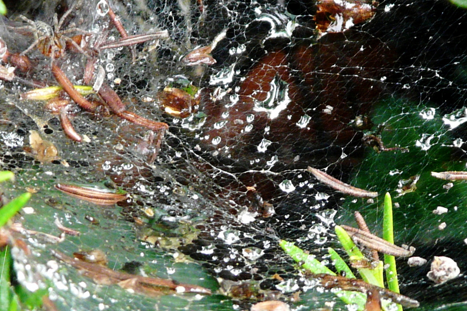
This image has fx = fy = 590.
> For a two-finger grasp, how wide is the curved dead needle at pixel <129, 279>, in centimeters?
around 0.3 centimeters
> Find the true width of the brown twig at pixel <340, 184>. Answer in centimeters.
around 0.2 centimeters
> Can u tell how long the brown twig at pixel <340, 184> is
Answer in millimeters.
around 19 millimeters
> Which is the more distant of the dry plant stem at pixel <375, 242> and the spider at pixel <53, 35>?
the spider
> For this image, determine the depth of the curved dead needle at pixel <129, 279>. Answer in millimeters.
around 131 millimeters
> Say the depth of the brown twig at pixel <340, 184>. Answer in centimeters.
around 14.8 centimeters
